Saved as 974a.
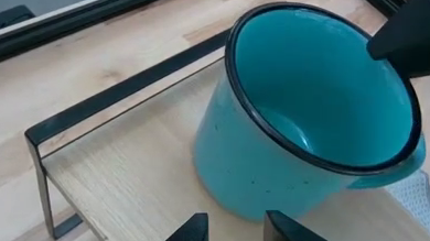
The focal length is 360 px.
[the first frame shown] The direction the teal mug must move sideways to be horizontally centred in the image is left.
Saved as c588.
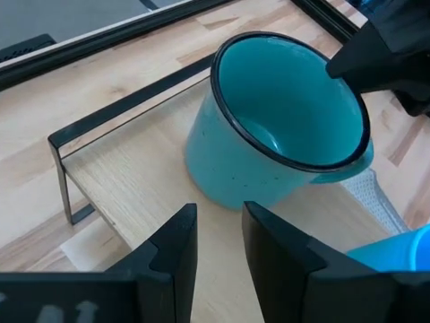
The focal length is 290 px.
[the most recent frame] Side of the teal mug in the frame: right.
